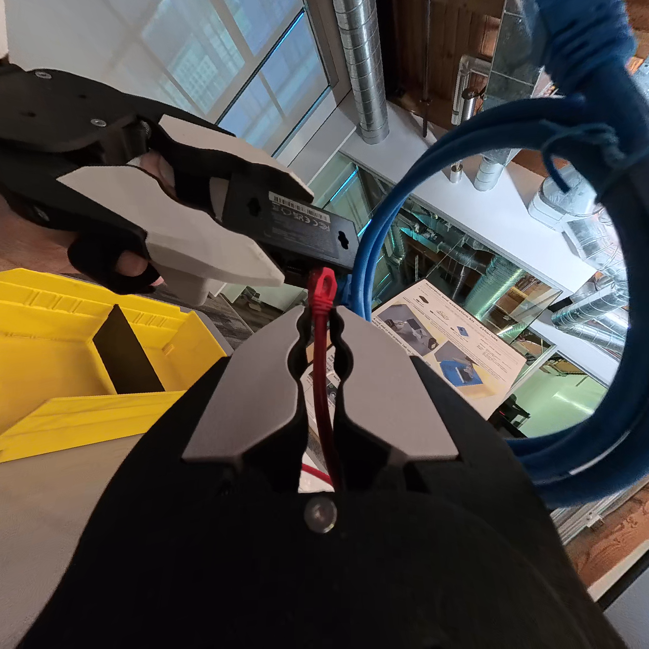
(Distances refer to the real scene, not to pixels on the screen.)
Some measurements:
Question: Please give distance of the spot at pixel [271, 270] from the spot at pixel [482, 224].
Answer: 314.7 cm.

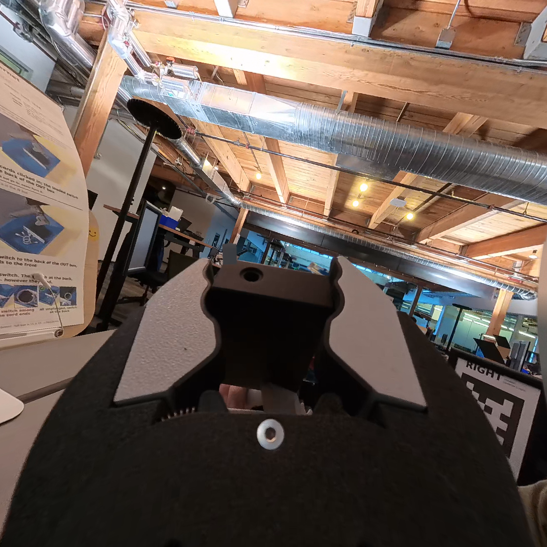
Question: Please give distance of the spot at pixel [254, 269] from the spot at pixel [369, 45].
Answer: 270.7 cm.

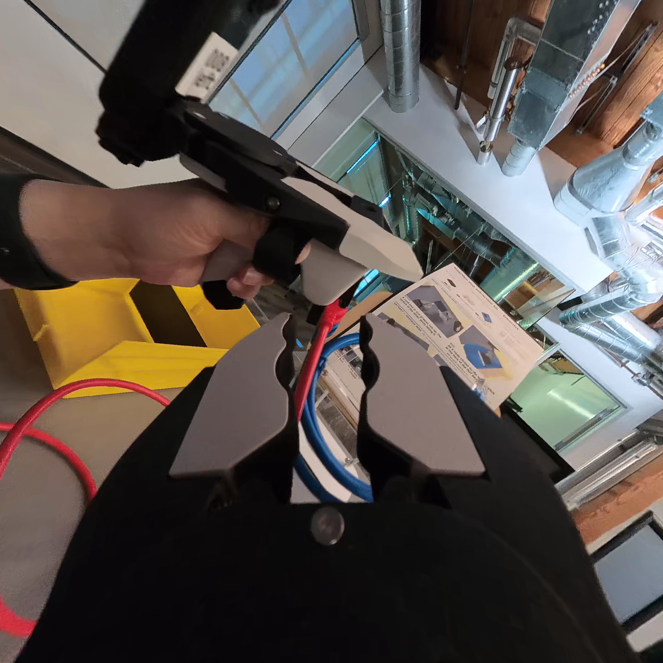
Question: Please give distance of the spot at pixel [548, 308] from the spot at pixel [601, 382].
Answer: 162.6 cm.

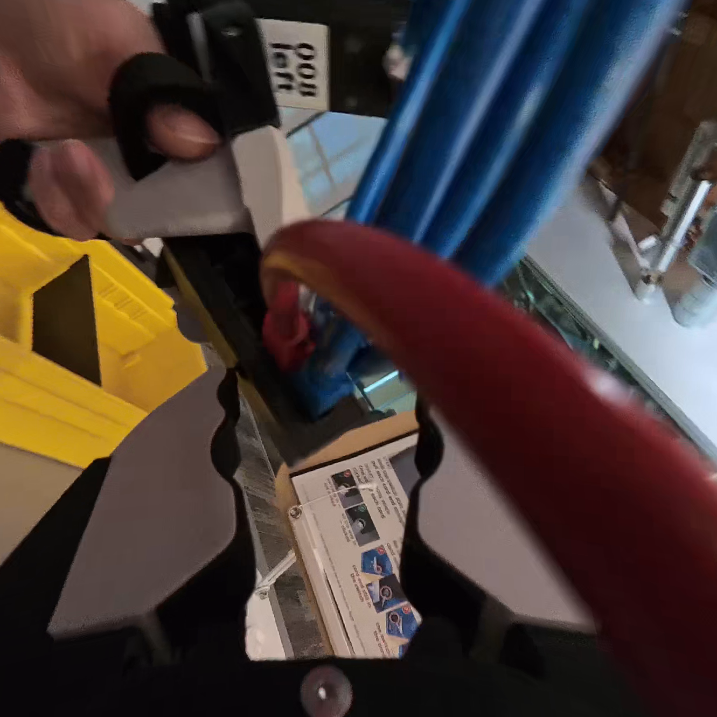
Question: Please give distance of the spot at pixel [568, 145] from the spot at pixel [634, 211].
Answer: 384.8 cm.

